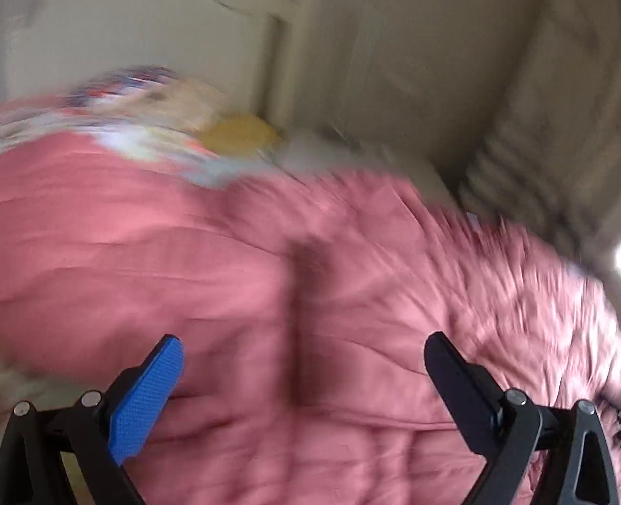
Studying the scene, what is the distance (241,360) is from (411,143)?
1035 mm

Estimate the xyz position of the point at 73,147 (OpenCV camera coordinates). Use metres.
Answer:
(-0.170, -0.076, 0.149)

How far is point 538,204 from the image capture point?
60.3cm

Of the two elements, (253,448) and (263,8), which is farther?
(263,8)

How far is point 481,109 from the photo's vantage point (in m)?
0.853

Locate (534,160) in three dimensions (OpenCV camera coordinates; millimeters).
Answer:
(630, -258, 616)

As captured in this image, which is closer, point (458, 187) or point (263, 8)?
point (263, 8)

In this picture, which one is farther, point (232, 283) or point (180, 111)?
point (180, 111)

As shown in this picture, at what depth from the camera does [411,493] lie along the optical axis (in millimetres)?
106

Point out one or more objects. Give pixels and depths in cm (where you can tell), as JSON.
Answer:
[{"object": "white headboard", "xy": [139, 23]}, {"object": "large pink quilted jacket", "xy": [258, 322], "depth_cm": 15.8}]

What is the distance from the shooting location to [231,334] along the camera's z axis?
147mm

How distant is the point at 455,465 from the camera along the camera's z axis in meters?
0.119

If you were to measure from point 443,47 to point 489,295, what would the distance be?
928mm

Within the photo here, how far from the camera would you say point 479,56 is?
72.4cm

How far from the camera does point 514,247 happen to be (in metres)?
0.315

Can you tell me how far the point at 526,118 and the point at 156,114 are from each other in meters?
0.997

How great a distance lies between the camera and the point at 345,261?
8.73 inches

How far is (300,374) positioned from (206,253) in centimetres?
9.1
